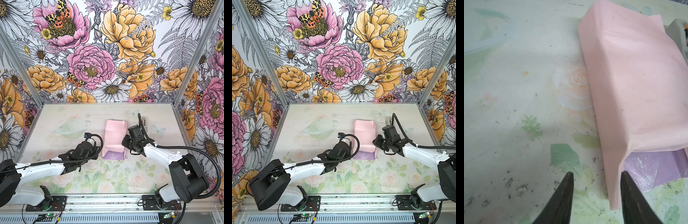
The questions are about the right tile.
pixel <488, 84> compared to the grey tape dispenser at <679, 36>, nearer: pixel <488, 84>
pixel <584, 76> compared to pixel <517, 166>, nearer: pixel <517, 166>
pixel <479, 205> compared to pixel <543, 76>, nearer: pixel <479, 205>
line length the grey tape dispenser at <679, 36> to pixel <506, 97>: 40 centimetres
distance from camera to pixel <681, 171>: 19 centimetres
